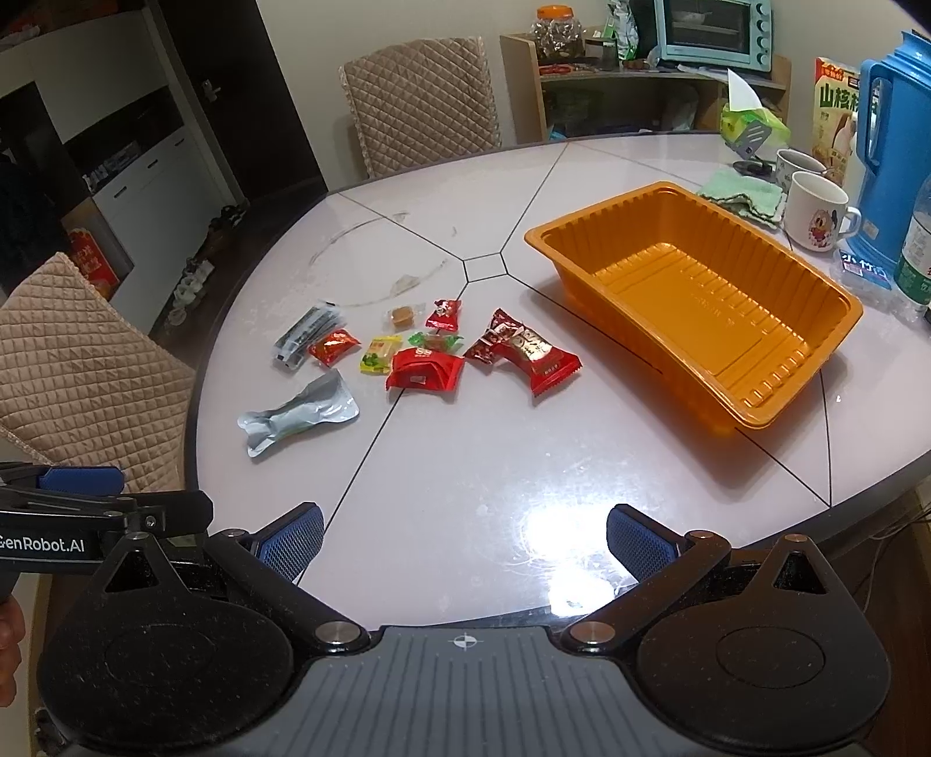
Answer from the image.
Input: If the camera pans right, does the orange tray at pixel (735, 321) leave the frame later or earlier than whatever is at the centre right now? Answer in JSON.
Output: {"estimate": "later"}
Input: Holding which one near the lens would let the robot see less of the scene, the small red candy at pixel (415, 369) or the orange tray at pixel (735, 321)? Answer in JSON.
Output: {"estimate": "the orange tray"}
